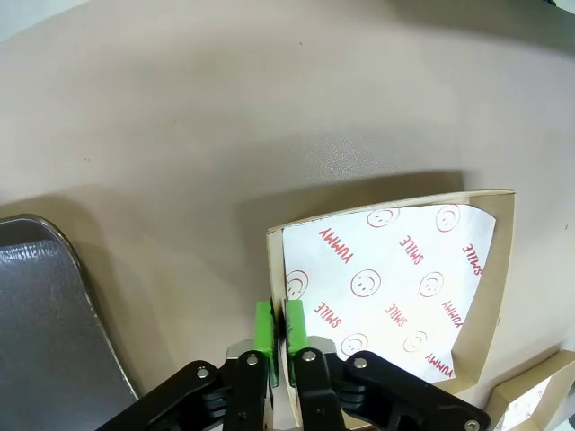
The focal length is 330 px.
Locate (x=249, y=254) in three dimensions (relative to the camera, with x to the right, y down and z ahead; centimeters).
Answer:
(-1.9, 1.8, 16.6)

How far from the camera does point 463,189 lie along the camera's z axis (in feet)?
0.562

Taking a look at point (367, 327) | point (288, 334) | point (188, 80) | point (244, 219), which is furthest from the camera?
point (367, 327)

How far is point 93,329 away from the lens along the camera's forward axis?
16.5 cm

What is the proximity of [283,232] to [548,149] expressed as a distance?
0.195 meters

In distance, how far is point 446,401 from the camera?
73 mm

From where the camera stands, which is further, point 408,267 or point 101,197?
point 408,267

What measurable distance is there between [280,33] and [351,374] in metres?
0.147

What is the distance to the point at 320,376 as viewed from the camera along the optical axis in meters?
0.089

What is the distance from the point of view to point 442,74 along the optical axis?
0.152 metres

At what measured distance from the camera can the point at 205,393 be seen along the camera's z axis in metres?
0.087

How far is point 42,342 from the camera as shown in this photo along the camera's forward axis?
16.4 cm

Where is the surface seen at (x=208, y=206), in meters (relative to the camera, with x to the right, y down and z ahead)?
(-0.038, -0.007, 0.157)

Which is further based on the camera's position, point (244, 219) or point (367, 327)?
point (367, 327)

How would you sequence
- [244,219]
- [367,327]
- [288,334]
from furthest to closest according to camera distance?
[367,327], [244,219], [288,334]

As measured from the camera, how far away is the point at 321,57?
144mm

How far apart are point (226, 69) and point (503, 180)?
0.175m

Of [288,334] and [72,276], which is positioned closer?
[288,334]

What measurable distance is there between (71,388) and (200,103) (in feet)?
0.703

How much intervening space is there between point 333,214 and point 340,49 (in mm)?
81

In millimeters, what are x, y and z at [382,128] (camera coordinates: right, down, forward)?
(48, -46, 157)

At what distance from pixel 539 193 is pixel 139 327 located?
27.8 cm

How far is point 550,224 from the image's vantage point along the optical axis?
190mm
